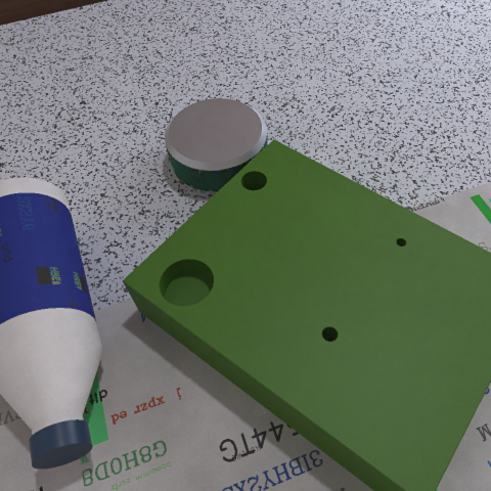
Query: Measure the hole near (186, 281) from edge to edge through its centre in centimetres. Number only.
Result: 3.4
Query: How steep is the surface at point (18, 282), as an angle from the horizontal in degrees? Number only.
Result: 3
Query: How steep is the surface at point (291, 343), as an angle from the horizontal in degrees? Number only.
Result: 0
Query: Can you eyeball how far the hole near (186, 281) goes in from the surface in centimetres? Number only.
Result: 1.7
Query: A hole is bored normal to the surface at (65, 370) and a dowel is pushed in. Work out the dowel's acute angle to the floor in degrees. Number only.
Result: 44
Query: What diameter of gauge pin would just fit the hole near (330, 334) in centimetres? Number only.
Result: 1.0
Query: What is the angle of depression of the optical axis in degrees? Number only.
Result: 55
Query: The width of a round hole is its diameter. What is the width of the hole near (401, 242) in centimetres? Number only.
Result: 0.7
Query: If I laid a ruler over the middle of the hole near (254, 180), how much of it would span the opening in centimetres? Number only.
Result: 1.9
